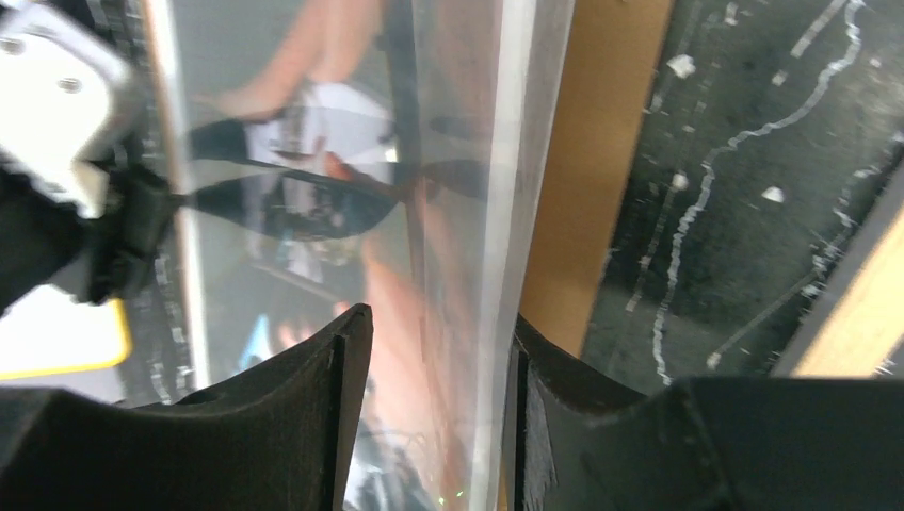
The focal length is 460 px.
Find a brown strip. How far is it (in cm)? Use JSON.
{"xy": [597, 160], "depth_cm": 16.3}
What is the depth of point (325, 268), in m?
0.26
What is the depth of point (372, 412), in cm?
27.7
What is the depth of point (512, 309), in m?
0.20
